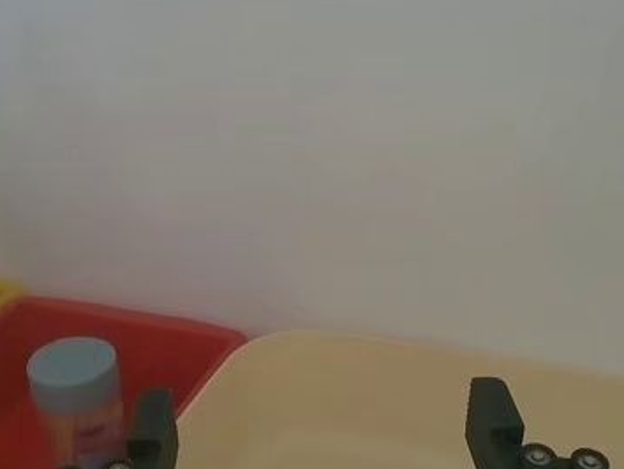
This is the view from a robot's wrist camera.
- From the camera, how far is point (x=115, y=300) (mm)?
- Maybe 492 millimetres.
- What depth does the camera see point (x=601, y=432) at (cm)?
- It's 40.2 centimetres away.
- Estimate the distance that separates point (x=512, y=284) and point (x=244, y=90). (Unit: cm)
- I get 19.2 centimetres.
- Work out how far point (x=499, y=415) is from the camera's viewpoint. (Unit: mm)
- Around 163 millimetres.
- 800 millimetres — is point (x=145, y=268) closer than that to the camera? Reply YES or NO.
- YES.
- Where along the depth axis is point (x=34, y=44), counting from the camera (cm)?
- Close to 44.2 centimetres.
